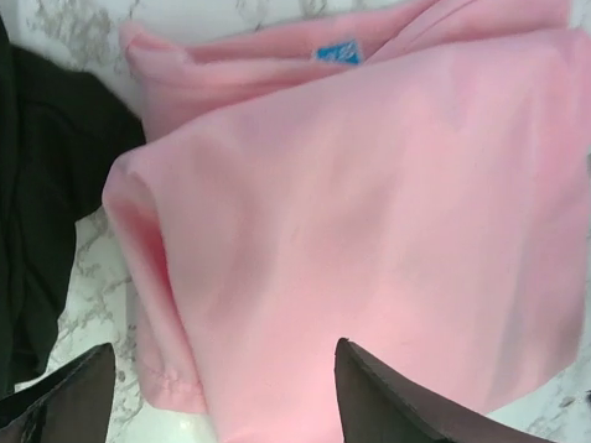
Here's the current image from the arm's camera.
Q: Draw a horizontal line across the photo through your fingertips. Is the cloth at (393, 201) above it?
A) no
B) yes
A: B
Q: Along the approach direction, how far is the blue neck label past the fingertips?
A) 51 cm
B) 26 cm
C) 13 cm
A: C
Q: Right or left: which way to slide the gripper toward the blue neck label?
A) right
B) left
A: A
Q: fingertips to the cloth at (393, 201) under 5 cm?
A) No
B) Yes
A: A
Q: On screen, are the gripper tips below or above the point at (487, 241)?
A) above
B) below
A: B
